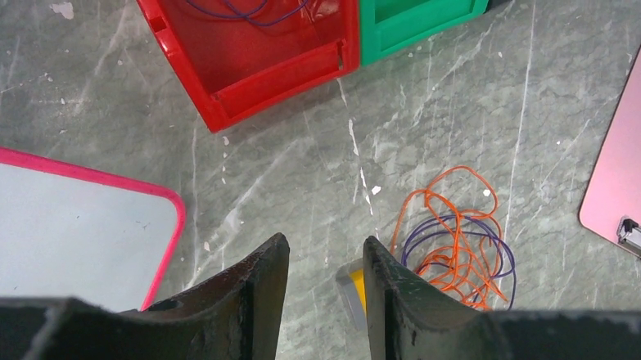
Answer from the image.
Operator: Along the tool's pointing axis, how far past the tip is the red bin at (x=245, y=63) (millimetres)?
Robot: around 170 mm
Operator: Along the tool's pointing axis, how far past the tip is the pink clipboard at (x=638, y=184) (millimetres)?
Robot: around 177 mm
Operator: Determine the left-right offset of the pink clipboard at (x=638, y=184) from the fingertips. [millimetres]
Robot: right 332 mm
Operator: Left or right of the gripper: the red bin?
Robot: left
